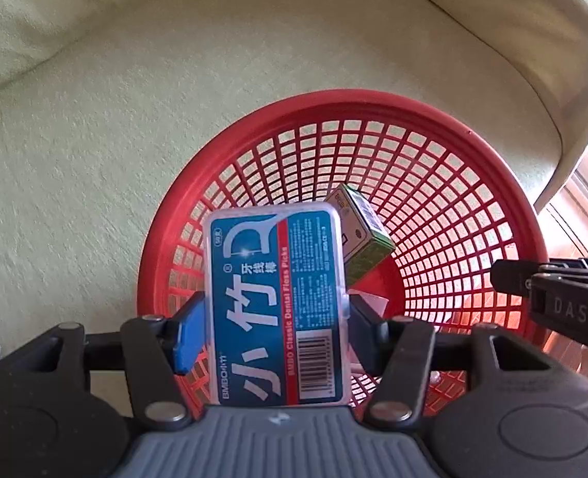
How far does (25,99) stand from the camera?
0.384 meters

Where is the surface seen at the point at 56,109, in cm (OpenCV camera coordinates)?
(-28.6, -15.2, 38.2)

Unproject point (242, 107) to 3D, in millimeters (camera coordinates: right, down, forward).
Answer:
(-56, -143, 402)

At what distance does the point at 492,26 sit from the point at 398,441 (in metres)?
0.596

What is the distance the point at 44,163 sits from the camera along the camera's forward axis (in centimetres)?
36.4

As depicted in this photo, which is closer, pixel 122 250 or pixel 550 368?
pixel 550 368

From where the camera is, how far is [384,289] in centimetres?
35.6

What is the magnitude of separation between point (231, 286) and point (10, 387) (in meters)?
0.091

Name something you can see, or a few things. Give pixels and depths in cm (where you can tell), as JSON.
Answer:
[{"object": "clear plastic floss pick box", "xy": [277, 293]}, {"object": "pale green sofa seat", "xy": [83, 128], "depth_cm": 37.8}, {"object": "red mesh basket", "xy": [470, 149]}, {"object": "small green carton", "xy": [366, 237], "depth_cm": 25.3}]

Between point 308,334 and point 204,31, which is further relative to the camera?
point 204,31

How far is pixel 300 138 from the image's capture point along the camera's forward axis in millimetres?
213

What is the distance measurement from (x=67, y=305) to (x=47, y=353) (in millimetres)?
303

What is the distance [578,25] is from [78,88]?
65.1 cm

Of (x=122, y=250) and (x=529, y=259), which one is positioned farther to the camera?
(x=122, y=250)

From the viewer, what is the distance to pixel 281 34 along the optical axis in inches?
17.17

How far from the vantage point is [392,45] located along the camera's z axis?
451mm

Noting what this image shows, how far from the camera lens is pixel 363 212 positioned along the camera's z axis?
0.262m

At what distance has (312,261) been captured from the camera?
0.463 ft
